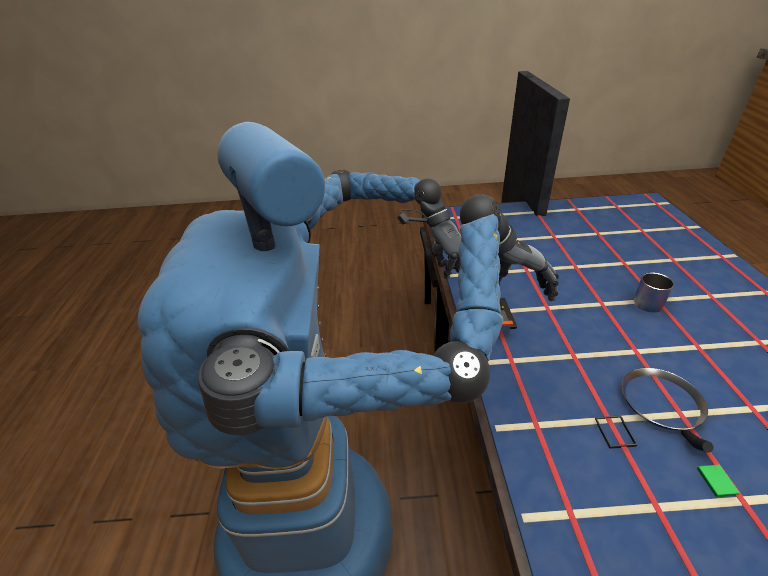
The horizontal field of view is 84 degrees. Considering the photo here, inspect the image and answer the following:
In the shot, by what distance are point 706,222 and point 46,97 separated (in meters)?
4.774

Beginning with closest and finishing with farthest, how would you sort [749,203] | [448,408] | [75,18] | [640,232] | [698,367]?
[698,367], [640,232], [448,408], [75,18], [749,203]

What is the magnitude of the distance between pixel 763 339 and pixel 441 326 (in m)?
1.146

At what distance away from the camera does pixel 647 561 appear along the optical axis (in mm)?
726

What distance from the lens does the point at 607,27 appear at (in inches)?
118.62

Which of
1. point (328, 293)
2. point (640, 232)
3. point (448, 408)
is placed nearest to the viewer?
point (640, 232)

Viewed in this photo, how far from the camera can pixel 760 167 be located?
123.81 inches

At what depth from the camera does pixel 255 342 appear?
0.625 m

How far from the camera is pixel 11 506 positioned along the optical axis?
162.5 centimetres

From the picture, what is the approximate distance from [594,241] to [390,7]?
7.529 feet

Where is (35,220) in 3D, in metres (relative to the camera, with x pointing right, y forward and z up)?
(-2.864, 3.528, 0.555)

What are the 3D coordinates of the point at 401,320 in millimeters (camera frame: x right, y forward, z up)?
(96, 2348, -178)

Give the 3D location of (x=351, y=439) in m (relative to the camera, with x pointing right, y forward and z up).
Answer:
(-0.135, 1.782, -0.629)

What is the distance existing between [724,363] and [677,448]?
0.322m

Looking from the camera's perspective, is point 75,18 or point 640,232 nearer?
point 640,232

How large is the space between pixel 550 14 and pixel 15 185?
4.286 meters

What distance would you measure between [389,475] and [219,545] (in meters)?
0.629

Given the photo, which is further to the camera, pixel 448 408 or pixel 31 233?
pixel 31 233

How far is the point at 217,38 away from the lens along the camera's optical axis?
292.8cm

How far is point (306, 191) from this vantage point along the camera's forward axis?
0.646 meters

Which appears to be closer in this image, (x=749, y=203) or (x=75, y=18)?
(x=75, y=18)

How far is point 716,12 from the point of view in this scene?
2993mm

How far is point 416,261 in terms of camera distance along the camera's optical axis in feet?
9.160
